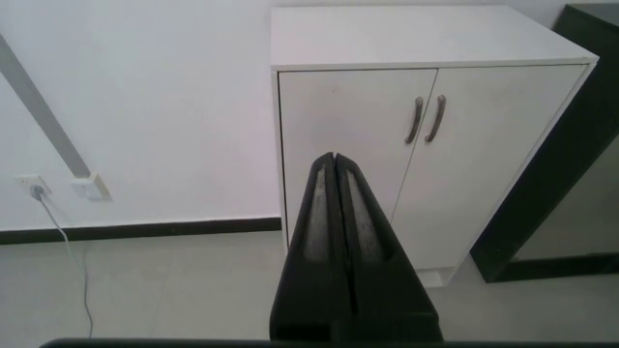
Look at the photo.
From the camera's viewpoint, is the spot at pixel (124, 204) closer in than the spot at pixel (155, 37)?
Options: Yes | No
No
From the camera's viewpoint, is the spot at pixel (547, 61) closer in than the spot at pixel (164, 248)?
Options: No | Yes
Yes
From the camera's viewpoint, is the spot at pixel (601, 285) closer in than the spot at pixel (450, 44)?
Options: No | Yes
No
distance from camera to the spot at pixel (43, 285)?
Options: 2.24 meters | 1.18 meters
1.18 meters
What's the distance between the spot at pixel (43, 285) and the spot at pixel (450, 44)?
Options: 1.55 meters | 3.32 meters | 4.85 meters | 2.27 meters
1.55 meters
Give an estimate of the distance between the spot at pixel (155, 37) and the spot at pixel (124, 204).
Options: 0.69 meters | 1.41 meters
0.69 meters
